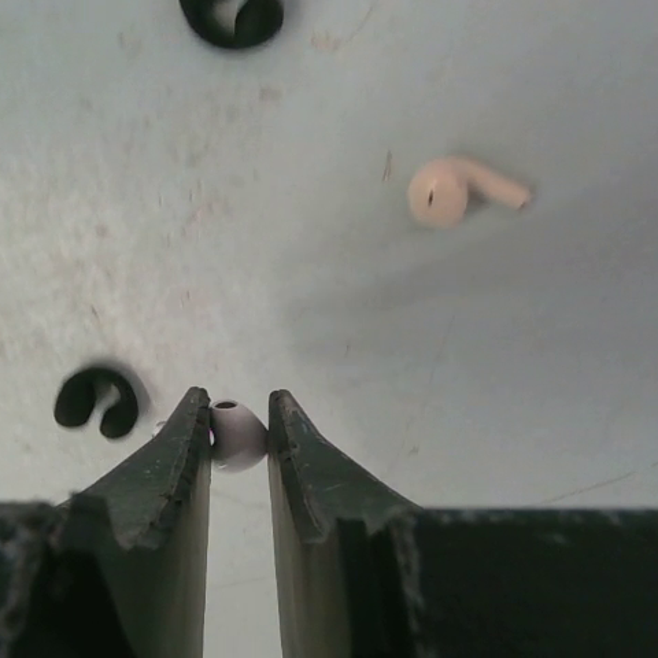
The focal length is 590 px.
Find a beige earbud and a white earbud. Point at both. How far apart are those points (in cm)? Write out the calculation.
Beige earbud: at (444, 181), depth: about 15.2 cm
White earbud: at (239, 431), depth: about 15.2 cm
Offset in the image plane: about 8.3 cm
Depth offset = 15.2 - 15.2 = 0.0 cm
Straight-line distance = sqrt(offset in the image plane^2 + depth offset^2) = sqrt(8.3^2 + 0.0^2) = 8.3 cm
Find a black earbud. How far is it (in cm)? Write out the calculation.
Pixel: (98, 384)
Edges: (60, 389), (140, 410)
Apparent span = sqrt((140 - 60)^2 + (410 - 389)^2) = 83 px
Actual span: about 2.6 cm
Distance from the camera = focal length * actual span / apparent span = 590 * 2.6 / 83 = 18.5 cm
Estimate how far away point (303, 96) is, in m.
0.157
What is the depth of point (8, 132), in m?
0.170
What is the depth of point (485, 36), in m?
0.146
